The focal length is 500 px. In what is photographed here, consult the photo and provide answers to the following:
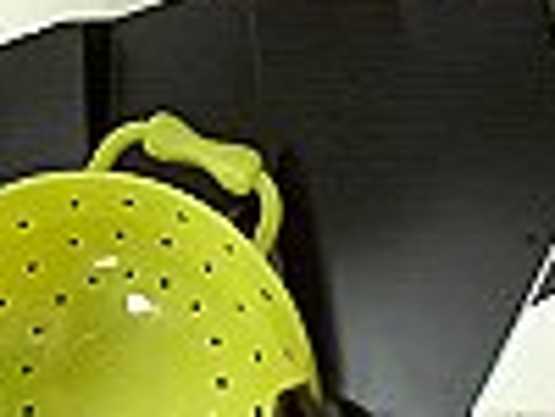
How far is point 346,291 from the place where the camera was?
38.5 cm

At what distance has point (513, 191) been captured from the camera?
0.37 meters

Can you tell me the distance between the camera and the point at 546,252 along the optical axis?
0.35 metres

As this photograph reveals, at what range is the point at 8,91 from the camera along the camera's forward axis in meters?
0.53

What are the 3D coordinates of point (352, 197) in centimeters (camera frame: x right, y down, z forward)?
(5.7, -0.9, 39.3)

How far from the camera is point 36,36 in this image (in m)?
0.53

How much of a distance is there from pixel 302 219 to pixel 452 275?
11.5cm

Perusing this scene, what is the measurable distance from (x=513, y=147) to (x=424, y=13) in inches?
4.84

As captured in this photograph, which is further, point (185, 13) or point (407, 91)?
point (185, 13)

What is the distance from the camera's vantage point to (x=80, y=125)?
49.5 cm

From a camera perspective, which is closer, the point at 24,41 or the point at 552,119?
the point at 552,119

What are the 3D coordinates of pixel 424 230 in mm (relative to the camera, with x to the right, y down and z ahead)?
(107, 16, 379)

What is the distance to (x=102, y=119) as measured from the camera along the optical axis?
51.6 centimetres

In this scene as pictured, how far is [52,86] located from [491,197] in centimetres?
43.3

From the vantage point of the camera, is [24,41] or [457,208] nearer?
[457,208]

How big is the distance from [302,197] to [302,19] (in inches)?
5.98

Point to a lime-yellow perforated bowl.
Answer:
[86, 330]

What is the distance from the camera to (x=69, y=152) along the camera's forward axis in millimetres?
492
